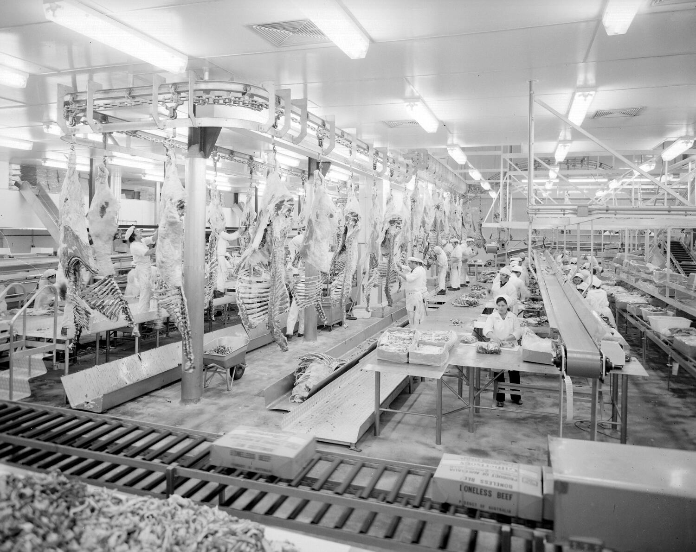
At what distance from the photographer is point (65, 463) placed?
2867 millimetres

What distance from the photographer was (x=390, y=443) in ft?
20.0

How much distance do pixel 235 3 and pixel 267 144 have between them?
239 inches

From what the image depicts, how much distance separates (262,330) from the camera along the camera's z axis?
1042 cm

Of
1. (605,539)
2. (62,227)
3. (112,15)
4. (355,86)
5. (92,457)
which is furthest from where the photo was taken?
(355,86)

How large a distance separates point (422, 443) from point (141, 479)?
4003 mm

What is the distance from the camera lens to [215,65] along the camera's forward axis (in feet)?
19.6

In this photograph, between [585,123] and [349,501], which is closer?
[349,501]

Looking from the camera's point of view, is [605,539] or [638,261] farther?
[638,261]

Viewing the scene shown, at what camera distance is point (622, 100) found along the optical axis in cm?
708

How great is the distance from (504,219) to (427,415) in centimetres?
1150

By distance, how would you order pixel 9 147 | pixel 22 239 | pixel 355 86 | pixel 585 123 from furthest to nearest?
pixel 22 239 > pixel 9 147 > pixel 585 123 > pixel 355 86

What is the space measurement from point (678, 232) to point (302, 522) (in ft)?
60.5

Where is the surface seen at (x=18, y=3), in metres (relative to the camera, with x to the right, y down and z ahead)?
(-2.66, -2.20, 4.16)

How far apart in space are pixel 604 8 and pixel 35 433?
17.0ft

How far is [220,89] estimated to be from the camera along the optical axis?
18.1 feet

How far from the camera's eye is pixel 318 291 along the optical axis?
22.8 feet

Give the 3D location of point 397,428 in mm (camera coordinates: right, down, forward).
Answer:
(635, 1951, 6566)

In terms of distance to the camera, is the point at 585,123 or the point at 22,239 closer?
the point at 585,123

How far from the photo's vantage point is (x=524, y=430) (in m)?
6.57

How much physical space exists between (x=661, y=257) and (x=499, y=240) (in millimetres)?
9111

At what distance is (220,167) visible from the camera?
41.0ft

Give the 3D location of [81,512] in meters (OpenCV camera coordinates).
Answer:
(-1.14, 1.01, 2.20)
